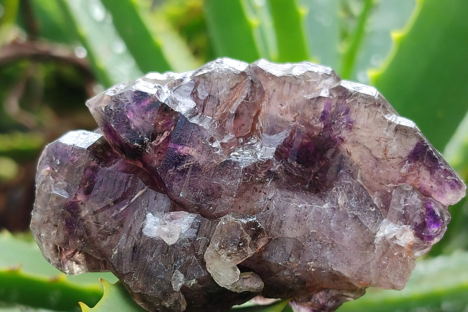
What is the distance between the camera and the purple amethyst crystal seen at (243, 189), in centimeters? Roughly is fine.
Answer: Roughly 14 centimeters.
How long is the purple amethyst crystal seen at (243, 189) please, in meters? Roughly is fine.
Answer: close to 0.07 meters
